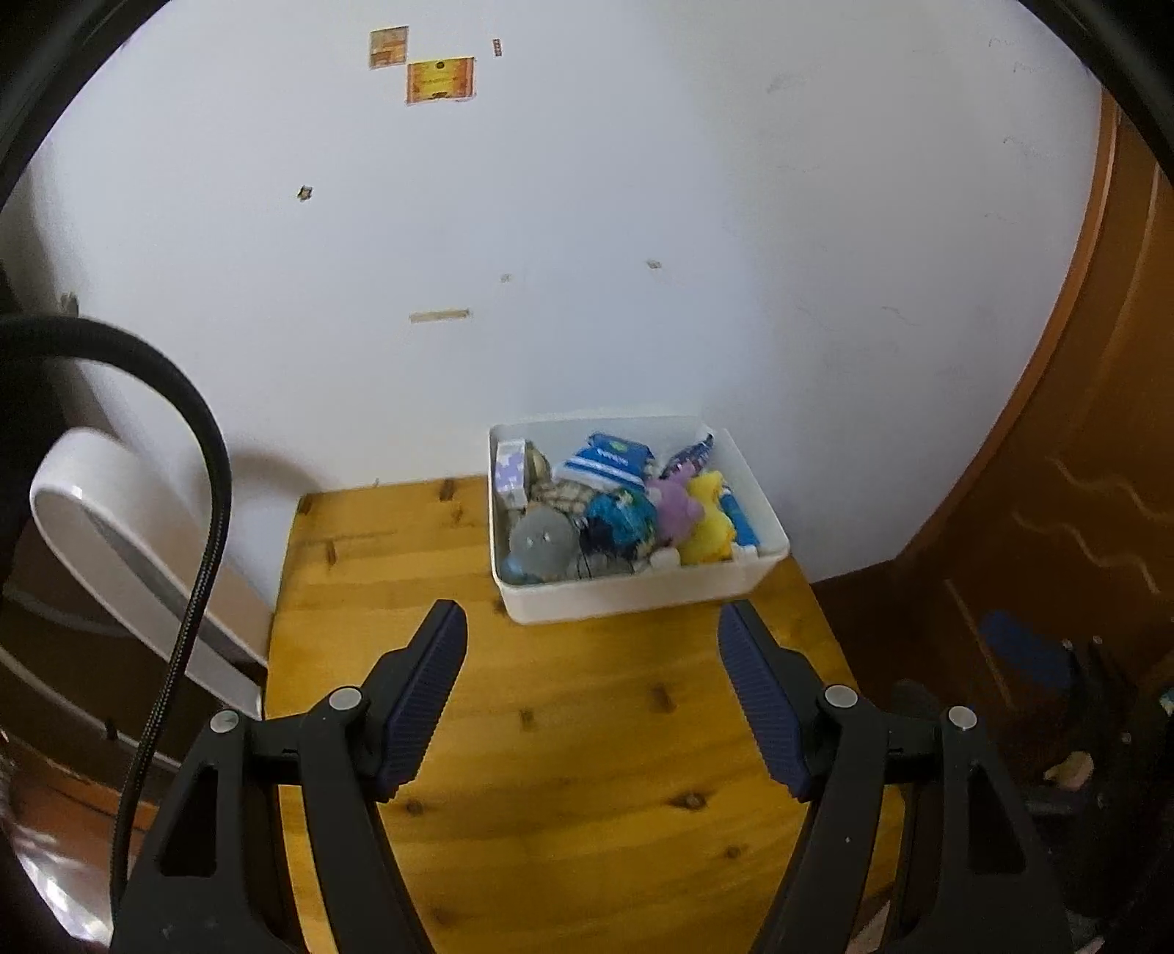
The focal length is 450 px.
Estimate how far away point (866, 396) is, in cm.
57.1
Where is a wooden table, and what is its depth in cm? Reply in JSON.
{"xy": [558, 742], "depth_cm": 33.2}
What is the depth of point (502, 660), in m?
0.38
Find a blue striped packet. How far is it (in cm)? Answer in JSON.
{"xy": [607, 461], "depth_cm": 42.6}
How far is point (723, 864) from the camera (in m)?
0.26
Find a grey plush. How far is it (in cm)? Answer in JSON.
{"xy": [541, 541], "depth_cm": 37.5}
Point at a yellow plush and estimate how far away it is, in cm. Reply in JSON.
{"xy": [709, 525], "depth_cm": 41.7}
